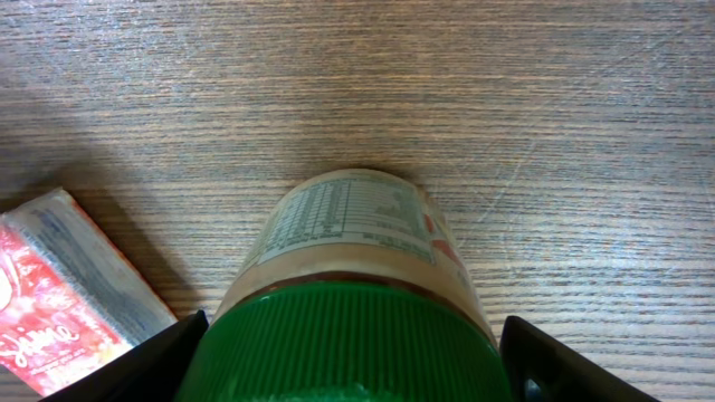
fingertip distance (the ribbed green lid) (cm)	4
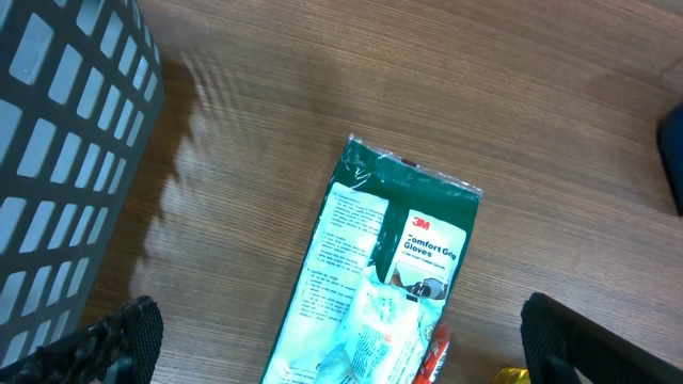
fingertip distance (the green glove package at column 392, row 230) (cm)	21
